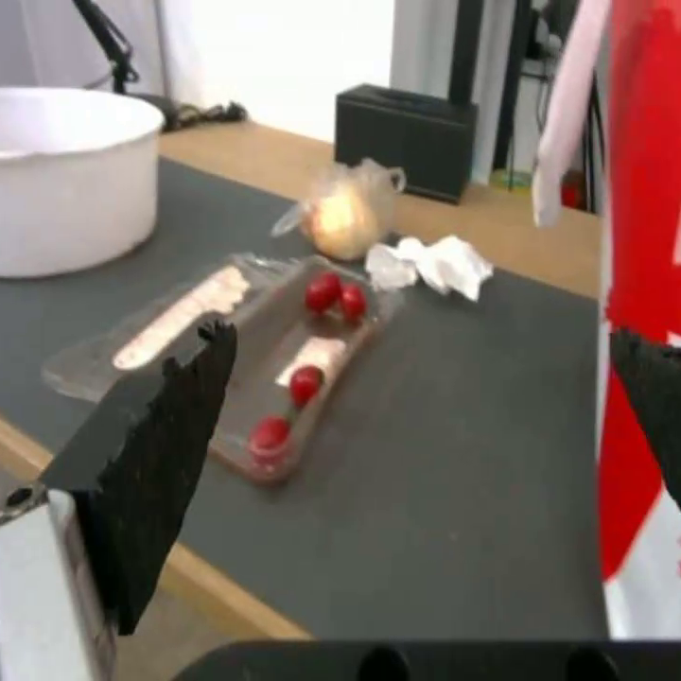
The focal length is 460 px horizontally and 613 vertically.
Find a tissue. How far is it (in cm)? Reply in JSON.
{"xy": [450, 266], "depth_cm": 46.5}
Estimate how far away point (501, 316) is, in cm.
44.9
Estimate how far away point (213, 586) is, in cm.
23.1
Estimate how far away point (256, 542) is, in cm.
24.9
